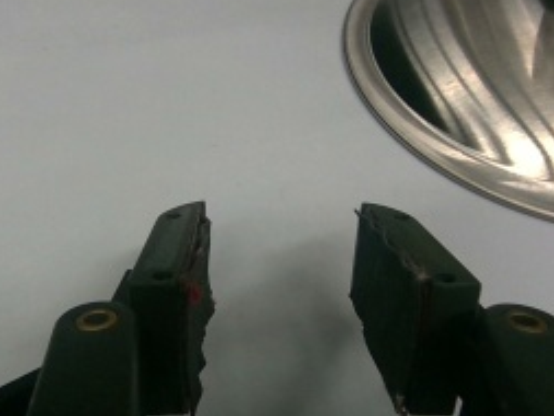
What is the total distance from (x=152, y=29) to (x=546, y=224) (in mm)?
146

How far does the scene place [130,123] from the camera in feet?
0.49

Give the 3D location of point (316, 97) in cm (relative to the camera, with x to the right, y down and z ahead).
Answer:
(1.2, -3.6, 15.9)

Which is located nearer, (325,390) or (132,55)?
(325,390)

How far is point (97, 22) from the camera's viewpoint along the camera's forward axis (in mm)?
180

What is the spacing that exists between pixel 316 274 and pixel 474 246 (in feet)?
0.14

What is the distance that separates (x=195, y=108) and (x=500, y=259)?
99 millimetres

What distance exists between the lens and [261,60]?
169 millimetres

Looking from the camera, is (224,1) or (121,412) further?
(224,1)

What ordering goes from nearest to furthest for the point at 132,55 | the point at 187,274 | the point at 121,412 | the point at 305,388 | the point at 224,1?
the point at 121,412, the point at 187,274, the point at 305,388, the point at 132,55, the point at 224,1

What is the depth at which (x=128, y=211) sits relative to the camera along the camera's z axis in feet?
0.43

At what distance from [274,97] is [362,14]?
0.168ft

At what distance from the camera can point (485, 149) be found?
0.469 feet

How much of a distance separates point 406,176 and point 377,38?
58 millimetres

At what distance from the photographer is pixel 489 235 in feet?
0.43

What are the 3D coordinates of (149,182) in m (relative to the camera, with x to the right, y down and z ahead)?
(-0.037, -0.007, 0.136)

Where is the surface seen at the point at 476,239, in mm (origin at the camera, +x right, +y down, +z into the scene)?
(52, 9, 129)

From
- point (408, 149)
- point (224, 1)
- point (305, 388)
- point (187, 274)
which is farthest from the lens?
point (224, 1)

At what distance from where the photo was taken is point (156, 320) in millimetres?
64

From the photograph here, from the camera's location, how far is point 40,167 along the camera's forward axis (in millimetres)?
138

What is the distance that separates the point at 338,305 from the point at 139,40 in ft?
0.40

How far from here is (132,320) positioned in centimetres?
6.0
